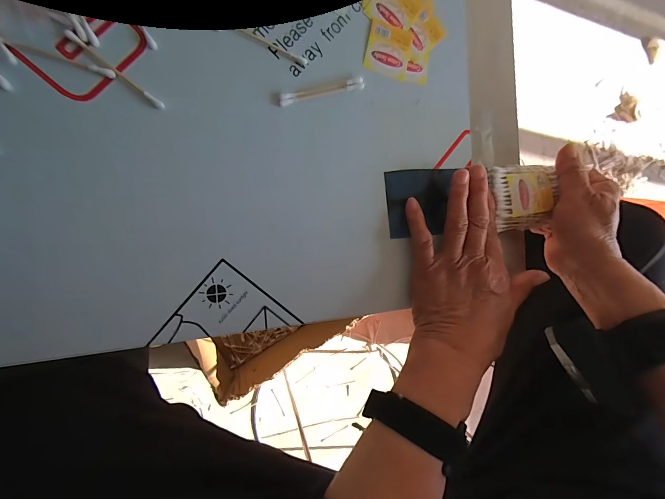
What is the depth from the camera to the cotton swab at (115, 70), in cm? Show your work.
Opposite edges: (64, 31), (163, 109)
Real size across the line of sight ≈ 8.8 cm
Apparent size = √((163 - 64)² + (109 - 31)²) = 126 px
Focal length ≈ 320 px
Depth = focal length × real size / apparent size = 320 × 8.8 / 126 = 22.3 cm
